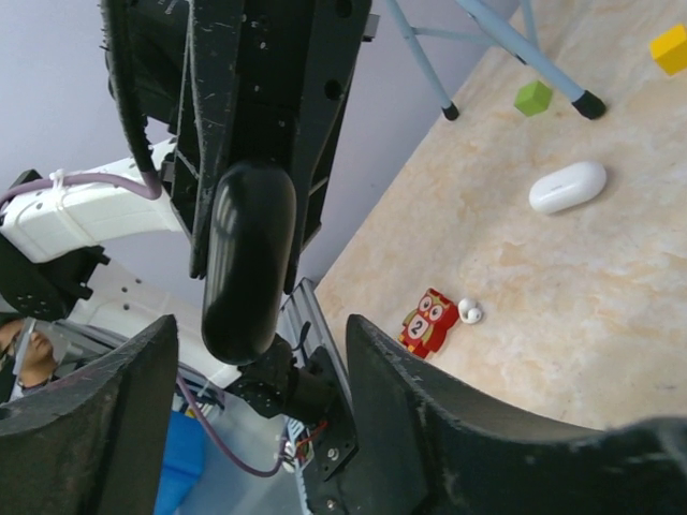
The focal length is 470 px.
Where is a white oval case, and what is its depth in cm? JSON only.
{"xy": [568, 188], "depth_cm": 41.2}
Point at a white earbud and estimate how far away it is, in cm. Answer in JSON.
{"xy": [468, 311], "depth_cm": 46.7}
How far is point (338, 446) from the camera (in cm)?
54.1
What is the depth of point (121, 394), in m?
0.088
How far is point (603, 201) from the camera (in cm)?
39.9
